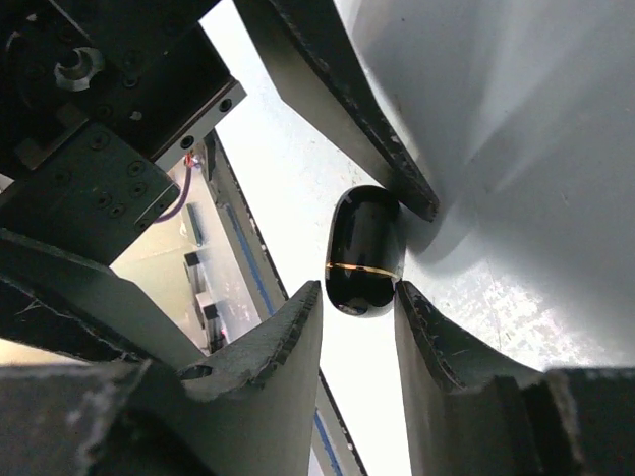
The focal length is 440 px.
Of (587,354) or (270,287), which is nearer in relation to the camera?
(587,354)

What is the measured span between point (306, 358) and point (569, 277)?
7.0 centimetres

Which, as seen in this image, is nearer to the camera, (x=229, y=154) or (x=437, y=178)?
(x=437, y=178)

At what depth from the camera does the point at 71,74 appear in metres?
0.133

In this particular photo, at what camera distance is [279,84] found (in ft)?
0.530

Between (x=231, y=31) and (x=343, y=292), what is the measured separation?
245 mm

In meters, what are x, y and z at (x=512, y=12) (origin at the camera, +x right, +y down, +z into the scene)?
(0.048, -0.055, 0.102)

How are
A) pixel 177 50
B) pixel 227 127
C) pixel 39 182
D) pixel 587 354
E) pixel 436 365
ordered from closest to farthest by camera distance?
pixel 436 365, pixel 587 354, pixel 39 182, pixel 177 50, pixel 227 127

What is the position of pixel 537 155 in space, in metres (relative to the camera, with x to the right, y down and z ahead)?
(0.057, -0.021, 0.107)

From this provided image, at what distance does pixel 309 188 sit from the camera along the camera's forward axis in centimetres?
25.8

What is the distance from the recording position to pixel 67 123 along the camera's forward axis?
0.134m

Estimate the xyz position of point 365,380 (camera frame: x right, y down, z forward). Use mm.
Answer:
(30, 87, 266)

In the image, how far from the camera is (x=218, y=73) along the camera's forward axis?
16.7 centimetres

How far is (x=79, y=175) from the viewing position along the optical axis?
0.138m

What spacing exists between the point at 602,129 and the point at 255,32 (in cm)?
10.1

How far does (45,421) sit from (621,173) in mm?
105

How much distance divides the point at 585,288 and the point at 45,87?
156 millimetres

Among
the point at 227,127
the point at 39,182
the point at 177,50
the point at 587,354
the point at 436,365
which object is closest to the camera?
the point at 436,365

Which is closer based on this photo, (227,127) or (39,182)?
(39,182)

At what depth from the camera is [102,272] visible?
154 millimetres

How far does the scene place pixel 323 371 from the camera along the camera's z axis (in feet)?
1.129

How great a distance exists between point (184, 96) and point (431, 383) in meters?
0.142

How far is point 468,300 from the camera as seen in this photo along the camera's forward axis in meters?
0.150
